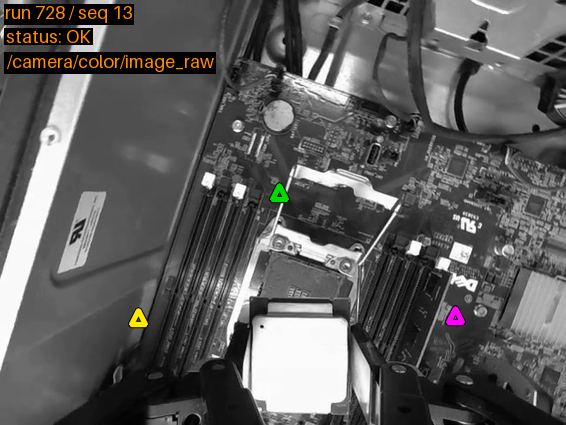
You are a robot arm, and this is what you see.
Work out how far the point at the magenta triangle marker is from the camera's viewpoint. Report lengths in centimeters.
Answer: approximately 23.8 cm
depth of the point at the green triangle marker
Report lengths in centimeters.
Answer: approximately 23.6 cm
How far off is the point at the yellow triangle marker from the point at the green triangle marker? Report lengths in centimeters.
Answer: approximately 12.5 cm
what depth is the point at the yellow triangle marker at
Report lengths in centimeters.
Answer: approximately 23.0 cm
